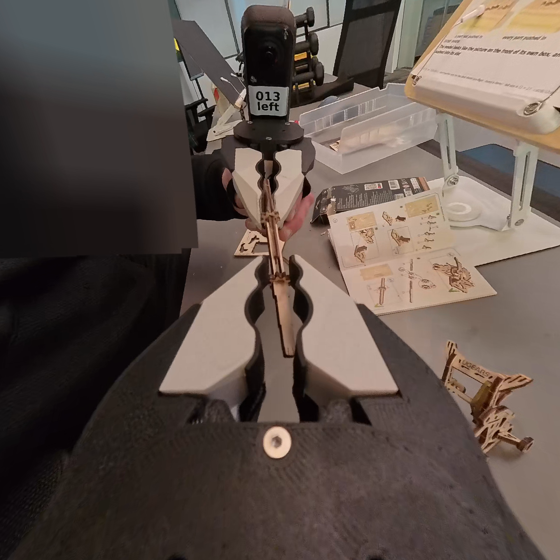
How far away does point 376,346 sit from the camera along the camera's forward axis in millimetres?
76

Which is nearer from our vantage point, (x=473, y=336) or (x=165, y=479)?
(x=165, y=479)

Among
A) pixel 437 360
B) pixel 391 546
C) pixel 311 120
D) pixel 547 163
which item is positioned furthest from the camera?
pixel 311 120

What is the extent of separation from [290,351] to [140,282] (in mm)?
274

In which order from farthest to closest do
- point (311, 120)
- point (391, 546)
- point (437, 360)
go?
point (311, 120), point (437, 360), point (391, 546)

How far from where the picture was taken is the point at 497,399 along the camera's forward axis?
0.596 feet

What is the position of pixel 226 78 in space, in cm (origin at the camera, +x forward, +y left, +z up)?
(94.5, 21.5, 80.9)

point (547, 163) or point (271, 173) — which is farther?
point (547, 163)

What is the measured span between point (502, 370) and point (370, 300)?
14.2 cm

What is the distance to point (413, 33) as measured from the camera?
3.695 meters

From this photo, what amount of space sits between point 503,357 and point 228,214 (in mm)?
372

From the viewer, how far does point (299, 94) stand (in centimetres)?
110.1

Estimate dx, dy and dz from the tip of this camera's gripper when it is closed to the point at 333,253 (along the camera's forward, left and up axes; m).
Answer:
(0.237, -0.089, 0.029)

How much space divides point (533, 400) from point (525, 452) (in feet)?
0.158

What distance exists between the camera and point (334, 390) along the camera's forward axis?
2.59 inches

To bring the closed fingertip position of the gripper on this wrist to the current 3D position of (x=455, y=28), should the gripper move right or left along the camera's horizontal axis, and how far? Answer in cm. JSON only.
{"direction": "right", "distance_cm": 24.2}

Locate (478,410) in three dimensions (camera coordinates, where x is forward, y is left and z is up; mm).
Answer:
(179, -151, -100)

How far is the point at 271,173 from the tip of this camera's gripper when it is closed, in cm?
13.7

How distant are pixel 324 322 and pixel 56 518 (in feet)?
0.250

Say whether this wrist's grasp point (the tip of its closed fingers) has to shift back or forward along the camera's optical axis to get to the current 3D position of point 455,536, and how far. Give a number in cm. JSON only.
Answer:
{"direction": "back", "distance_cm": 11.4}

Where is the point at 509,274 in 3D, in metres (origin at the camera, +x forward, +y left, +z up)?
(0.296, -0.289, 0.007)

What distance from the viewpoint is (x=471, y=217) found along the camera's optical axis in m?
0.366

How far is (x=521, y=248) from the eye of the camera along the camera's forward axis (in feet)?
1.034

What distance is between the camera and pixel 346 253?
0.356 metres

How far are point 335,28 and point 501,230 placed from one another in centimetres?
537.9

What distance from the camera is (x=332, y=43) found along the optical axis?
388.4 centimetres

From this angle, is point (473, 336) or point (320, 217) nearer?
point (473, 336)
